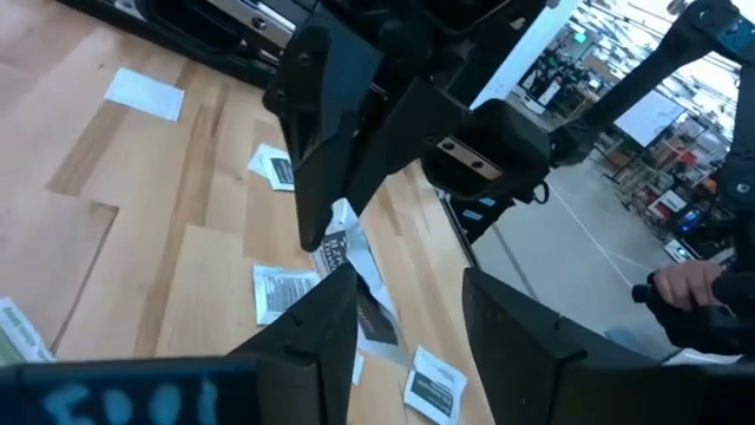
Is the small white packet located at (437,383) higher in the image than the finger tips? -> No.
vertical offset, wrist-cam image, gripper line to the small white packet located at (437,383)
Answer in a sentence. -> Go 6.8 inches down.
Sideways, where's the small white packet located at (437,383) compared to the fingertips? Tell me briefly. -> Should be 1.3 inches right.
